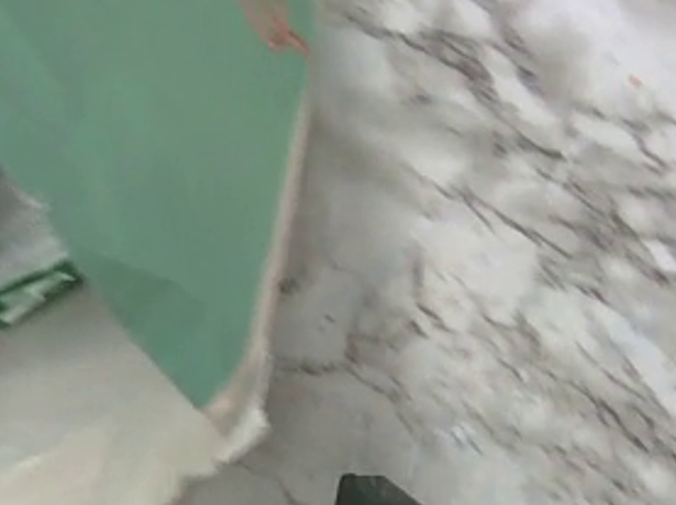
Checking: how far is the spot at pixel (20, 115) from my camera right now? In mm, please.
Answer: Measured from the camera, the spot at pixel (20, 115) is 158 mm away.
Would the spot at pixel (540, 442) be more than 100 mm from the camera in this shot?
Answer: yes
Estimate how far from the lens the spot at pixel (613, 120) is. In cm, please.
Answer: The spot at pixel (613, 120) sits 34.0 cm from the camera.
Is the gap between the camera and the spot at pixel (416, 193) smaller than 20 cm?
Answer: no
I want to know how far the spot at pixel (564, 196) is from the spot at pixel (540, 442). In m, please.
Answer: Between the spot at pixel (564, 196) and the spot at pixel (540, 442), the distance is 0.083 m.
